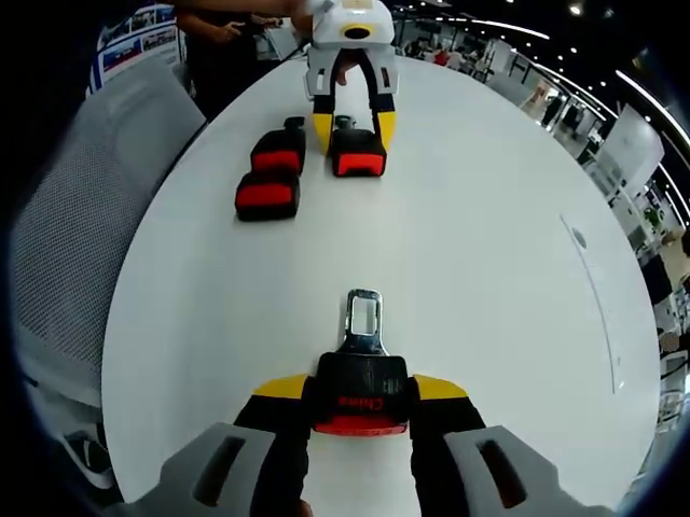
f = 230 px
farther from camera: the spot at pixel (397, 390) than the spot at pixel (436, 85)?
No.
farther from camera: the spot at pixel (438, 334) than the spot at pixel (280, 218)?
No.
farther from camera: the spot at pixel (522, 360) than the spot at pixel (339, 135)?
No.
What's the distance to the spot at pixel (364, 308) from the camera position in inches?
Approximately 6.1 inches.
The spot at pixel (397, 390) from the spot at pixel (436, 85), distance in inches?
Approximately 32.7 inches.
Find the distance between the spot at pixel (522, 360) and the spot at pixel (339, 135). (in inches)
Approximately 11.3 inches.
